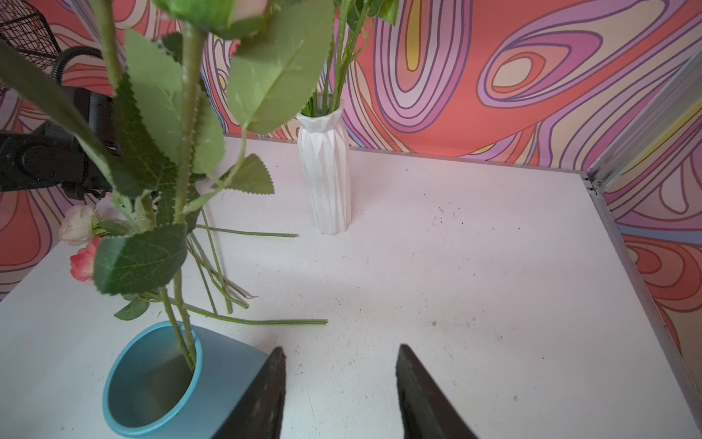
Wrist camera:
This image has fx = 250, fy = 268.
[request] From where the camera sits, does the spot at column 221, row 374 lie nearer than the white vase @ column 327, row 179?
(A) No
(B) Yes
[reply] (B)
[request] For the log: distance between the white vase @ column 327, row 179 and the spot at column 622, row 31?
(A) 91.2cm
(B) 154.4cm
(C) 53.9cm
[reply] (C)
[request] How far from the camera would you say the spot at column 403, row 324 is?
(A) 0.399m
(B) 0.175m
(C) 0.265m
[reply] (A)
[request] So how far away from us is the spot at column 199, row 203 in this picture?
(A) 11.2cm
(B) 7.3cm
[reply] (A)
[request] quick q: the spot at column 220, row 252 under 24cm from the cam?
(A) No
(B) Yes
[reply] (A)
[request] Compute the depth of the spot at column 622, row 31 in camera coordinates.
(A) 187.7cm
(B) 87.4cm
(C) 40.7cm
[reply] (C)
